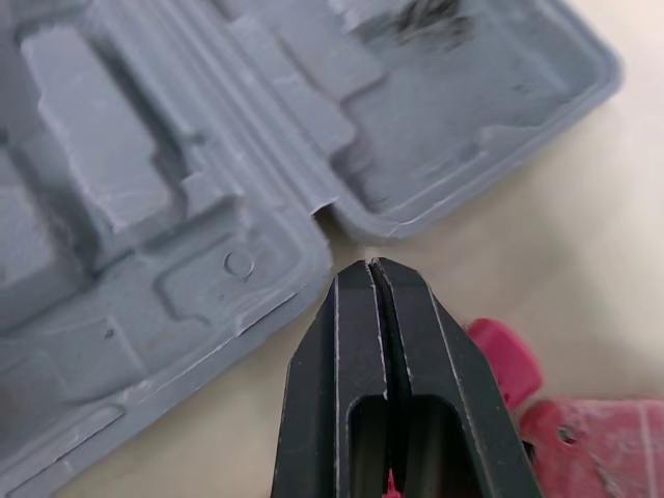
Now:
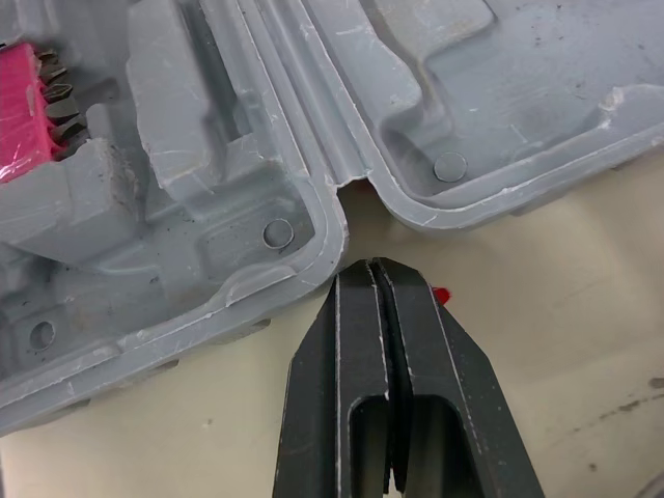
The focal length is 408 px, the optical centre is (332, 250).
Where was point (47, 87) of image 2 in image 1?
out of view
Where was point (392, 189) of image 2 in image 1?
moved
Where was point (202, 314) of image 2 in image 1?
moved
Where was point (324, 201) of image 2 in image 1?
moved
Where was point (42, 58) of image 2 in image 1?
out of view
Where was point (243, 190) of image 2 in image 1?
moved
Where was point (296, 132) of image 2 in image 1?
moved
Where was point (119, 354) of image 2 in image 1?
moved
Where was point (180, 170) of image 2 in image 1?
moved
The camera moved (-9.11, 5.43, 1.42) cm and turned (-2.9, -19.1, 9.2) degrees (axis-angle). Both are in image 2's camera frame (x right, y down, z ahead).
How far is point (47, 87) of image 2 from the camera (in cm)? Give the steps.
In image 1: out of view, so can't triangulate
Depth by eye: about 14.8 cm
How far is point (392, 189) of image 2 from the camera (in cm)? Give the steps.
In image 1: it moved, so can't triangulate
Depth by eye: about 9.2 cm
